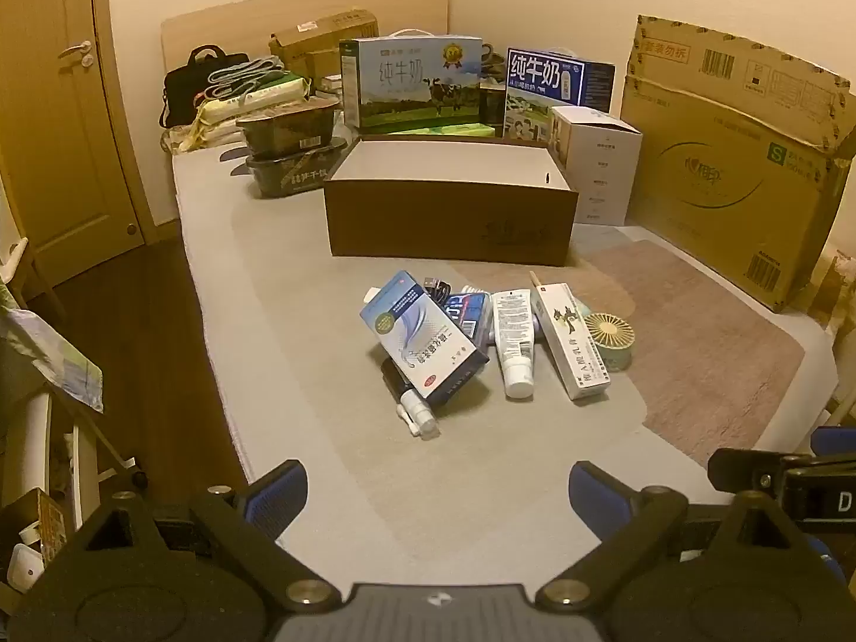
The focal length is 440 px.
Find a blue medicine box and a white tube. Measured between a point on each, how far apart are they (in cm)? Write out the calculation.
Blue medicine box: at (422, 338), depth ~ 40.1 cm
White tube: at (514, 341), depth ~ 45.1 cm
Difference across the image ~ 9.4 cm
Depth difference = 45.1 - 40.1 = 5.0 cm
Straight-line distance = sqrt(difference across the image**2 + depth difference**2) = sqrt(9.4**2 + 5.0**2) = 10.6 cm
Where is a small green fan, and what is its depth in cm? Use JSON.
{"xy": [608, 339], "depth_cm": 44.9}
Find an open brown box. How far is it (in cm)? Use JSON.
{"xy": [450, 218], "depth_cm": 56.7}
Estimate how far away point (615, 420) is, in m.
0.41
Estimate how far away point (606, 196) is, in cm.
68.8
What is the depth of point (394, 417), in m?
0.41
